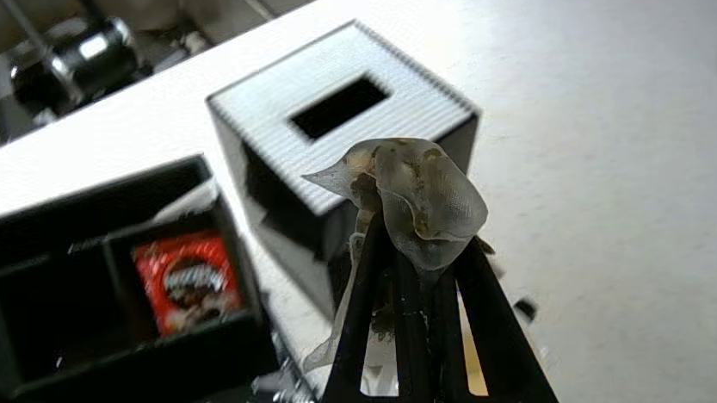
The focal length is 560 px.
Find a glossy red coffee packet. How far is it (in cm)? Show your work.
Position in the image: (183, 264)
Edge pixels: (146, 294), (229, 264)
Apparent span = √((229 − 146)² + (294 − 264)²) = 88 px
True span ≈ 6.6 cm
Depth = focal length × true span ÷ apparent span = 560 × 6.6 ÷ 88 = 42.0 cm
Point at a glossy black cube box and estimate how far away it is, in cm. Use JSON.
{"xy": [107, 372], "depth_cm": 36.8}
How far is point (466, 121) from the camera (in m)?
0.364
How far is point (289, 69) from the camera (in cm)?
39.2
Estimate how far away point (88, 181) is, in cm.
52.1
